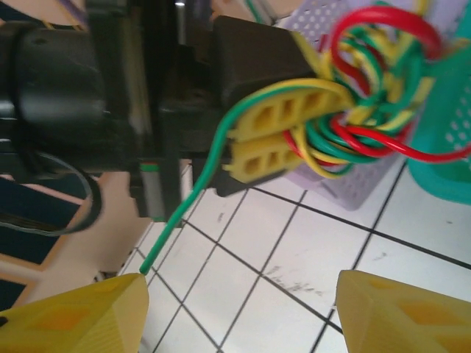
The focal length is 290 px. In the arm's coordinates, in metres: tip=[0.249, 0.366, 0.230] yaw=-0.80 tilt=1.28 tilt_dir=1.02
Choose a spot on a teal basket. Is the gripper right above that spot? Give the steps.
Teal basket: at (444, 129)
Where the gripper would land: below the image
Offset right in the image ≈ 0.089 m
Offset up in the image ≈ 0.123 m
Image right, in the arm's axes = (cos(yaw), sin(yaw)) = (cos(-0.80), sin(-0.80)) = (0.697, -0.717)
Image up, in the arm's axes = (-sin(yaw), cos(yaw)) = (0.717, 0.697)
Move = offset right · image right + offset up · image up = 0.089 · (0.697, -0.717) + 0.123 · (0.717, 0.697) = (0.150, 0.022) m
Target = tip + move = (0.249, 0.366) + (0.150, 0.022) = (0.399, 0.388) m
Distance to move = √(0.150² + 0.022²) = 0.152 m
Lined up (within 0.02 m)? 0.152 ≥ 0.02, so no
